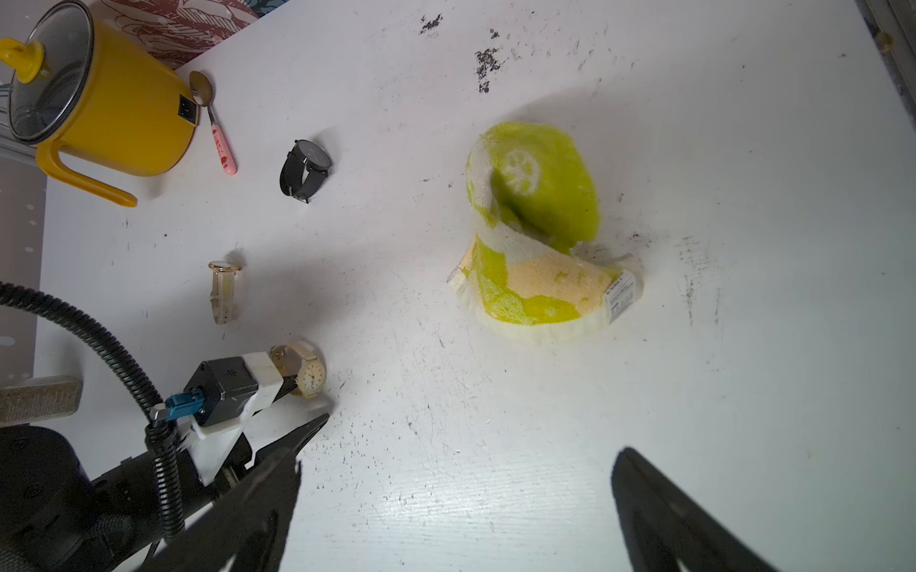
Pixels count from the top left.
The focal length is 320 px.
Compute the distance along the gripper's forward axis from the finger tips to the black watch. 12.2 in
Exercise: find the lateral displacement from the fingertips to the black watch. Left: 6.6 in
